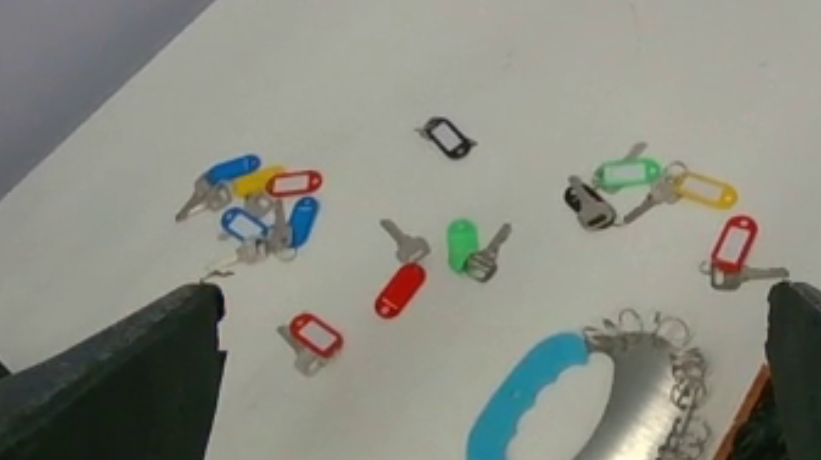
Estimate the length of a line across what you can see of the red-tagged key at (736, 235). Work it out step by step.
Actual span ≈ 4.6 cm
Opposite edges: (722, 272), (745, 215)
Span in the image = √((745 - 722)² + (272 - 215)²) = 61 px
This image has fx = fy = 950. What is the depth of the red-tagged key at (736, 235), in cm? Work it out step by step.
Distance from the camera = focal length · actual span / span in the image = 950 · 4.6 / 61 = 71.6 cm
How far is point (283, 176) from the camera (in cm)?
80.1
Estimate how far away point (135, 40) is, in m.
0.974
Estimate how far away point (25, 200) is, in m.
0.859
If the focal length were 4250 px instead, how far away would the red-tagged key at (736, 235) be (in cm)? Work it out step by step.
Distance from the camera = focal length · actual span / span in the image = 4250 · 4.6 / 61 = 320.5 cm
